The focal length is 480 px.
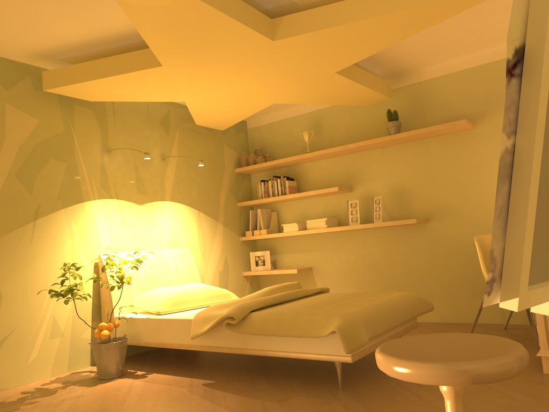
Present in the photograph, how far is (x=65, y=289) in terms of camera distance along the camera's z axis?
326 centimetres

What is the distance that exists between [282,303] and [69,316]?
1.70m

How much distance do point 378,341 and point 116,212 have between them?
8.31 ft

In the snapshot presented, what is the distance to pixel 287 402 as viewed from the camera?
8.31ft

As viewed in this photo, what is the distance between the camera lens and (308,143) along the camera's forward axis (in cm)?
517

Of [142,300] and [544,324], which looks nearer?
[544,324]

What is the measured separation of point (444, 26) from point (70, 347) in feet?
12.5

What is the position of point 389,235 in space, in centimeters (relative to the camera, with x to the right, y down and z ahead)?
(115, 29, 475)

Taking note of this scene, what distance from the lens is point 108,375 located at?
11.0ft

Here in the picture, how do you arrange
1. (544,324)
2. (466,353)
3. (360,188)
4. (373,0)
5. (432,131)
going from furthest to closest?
(360,188), (432,131), (373,0), (544,324), (466,353)

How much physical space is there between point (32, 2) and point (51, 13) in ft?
0.47

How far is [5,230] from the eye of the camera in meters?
3.41

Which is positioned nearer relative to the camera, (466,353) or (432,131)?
(466,353)

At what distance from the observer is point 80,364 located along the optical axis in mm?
3749

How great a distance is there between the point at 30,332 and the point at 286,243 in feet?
9.26

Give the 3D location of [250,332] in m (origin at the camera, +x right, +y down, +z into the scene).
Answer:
(-0.15, 0.77, 2.88)

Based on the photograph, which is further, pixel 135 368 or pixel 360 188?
pixel 360 188

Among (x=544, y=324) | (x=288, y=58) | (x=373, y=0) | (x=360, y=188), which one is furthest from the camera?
(x=360, y=188)

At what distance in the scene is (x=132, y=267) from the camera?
3677 mm

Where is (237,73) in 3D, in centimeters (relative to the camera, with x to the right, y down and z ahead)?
(-28, -100, 360)

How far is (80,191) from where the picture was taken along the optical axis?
3.93 metres

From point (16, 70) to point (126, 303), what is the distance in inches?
79.0

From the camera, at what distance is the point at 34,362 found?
3465 mm
